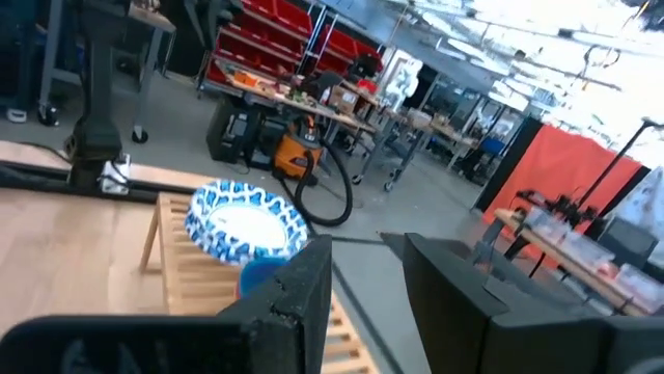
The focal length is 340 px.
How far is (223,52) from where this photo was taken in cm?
422.8

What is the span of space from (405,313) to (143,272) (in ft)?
6.63

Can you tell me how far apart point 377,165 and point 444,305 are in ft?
16.31

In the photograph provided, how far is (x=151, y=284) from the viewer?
61.0 cm

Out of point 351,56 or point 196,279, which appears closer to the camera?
point 196,279

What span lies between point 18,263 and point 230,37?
13.928 ft

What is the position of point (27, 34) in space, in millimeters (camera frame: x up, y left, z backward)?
(982, 1940, -2122)

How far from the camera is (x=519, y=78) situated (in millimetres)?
5497

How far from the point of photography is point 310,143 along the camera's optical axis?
333.9cm

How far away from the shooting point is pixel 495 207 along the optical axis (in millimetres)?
5240

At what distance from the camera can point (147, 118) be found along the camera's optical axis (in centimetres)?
320.5

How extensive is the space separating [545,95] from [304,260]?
635.3 cm

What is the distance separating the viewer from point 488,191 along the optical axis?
5390 millimetres

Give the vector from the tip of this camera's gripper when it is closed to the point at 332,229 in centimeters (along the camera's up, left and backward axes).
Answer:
(-32.4, 1.5, -281.6)

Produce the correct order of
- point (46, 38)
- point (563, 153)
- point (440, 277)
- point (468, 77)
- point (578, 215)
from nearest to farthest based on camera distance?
point (440, 277)
point (46, 38)
point (578, 215)
point (563, 153)
point (468, 77)

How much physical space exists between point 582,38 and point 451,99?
270.8 centimetres

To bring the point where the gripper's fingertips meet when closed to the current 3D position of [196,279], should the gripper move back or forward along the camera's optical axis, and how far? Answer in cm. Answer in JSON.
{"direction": "forward", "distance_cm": 33.7}

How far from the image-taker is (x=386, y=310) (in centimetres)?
226.0

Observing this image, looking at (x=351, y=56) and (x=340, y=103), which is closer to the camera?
(x=340, y=103)

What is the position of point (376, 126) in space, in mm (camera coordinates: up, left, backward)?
(773, -527, -4118)

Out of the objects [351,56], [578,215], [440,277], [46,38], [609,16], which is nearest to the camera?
[440,277]

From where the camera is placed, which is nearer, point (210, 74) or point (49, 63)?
point (49, 63)

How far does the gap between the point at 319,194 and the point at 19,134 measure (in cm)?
229.0

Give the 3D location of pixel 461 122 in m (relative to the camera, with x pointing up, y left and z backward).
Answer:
(1.206, -2.294, -6.005)

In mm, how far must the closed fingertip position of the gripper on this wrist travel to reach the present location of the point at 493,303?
51

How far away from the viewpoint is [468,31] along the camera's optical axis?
554.8cm

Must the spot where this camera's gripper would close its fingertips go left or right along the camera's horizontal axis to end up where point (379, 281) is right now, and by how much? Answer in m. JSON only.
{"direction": "right", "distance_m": 0.337}
